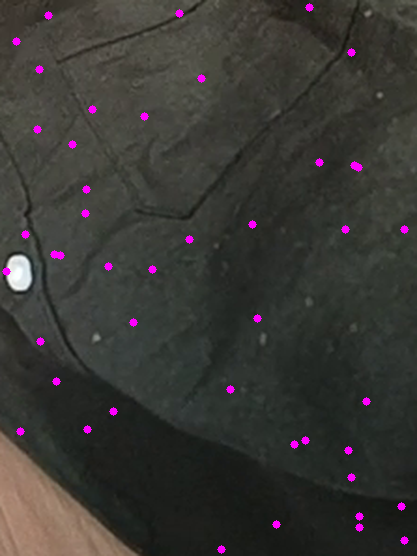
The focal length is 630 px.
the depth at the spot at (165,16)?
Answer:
23.3 centimeters
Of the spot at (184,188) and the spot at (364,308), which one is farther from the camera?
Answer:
the spot at (184,188)
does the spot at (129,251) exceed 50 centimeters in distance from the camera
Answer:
no
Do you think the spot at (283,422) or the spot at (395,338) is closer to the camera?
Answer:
the spot at (395,338)
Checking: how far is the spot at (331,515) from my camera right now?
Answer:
20.2 centimeters
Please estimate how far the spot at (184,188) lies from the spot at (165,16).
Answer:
8.0 centimeters
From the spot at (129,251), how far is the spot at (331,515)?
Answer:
11.2 centimeters
